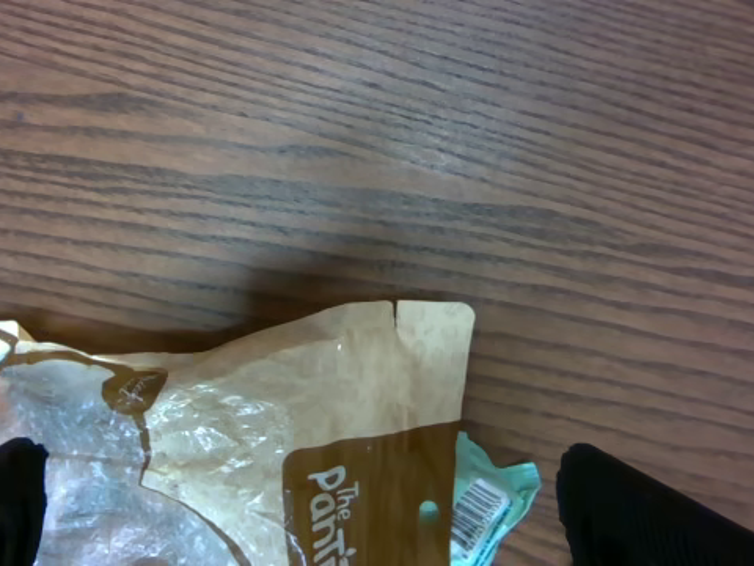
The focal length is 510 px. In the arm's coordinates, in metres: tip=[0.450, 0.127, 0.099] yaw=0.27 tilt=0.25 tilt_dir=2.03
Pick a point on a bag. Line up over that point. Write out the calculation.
Bag: at (242, 425)
Spot straight below the gripper: (325, 358)
Offset right in the image: about -0.026 m
Offset up in the image: about -0.022 m
Image right, in the arm's axes = (cos(yaw), sin(yaw)) = (cos(0.27), sin(0.27)) = (0.964, 0.267)
Image up, in the arm's axes = (-sin(yaw), cos(yaw)) = (-0.267, 0.964)
Move = offset right * image right + offset up * image up = -0.026 * (0.964, 0.267) + (-0.022) * (-0.267, 0.964) = (-0.019, -0.028) m
New position = tip + move = (0.450, 0.127) + (-0.019, -0.028) = (0.431, 0.099) m
Length of the move = sqrt((-0.019)^2 + (-0.028)^2) = 0.034 m
Lined up to begin with (within 0.02 m)? 0.034 >= 0.02, so no
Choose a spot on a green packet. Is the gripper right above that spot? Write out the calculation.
Green packet: at (490, 511)
Spot straight below the gripper: (325, 358)
Offset right in the image: about 0.060 m
Offset up in the image: about -0.067 m
Image right, in the arm's axes = (cos(yaw), sin(yaw)) = (cos(0.27), sin(0.27)) = (0.964, 0.267)
Image up, in the arm's axes = (-sin(yaw), cos(yaw)) = (-0.267, 0.964)
Move = offset right * image right + offset up * image up = 0.060 * (0.964, 0.267) + (-0.067) * (-0.267, 0.964) = (0.076, -0.049) m
New position = tip + move = (0.450, 0.127) + (0.076, -0.049) = (0.526, 0.078) m
Length of the move = sqrt(0.076^2 + (-0.049)^2) = 0.090 m
Lined up (within 0.02 m)? 0.090 >= 0.02, so no
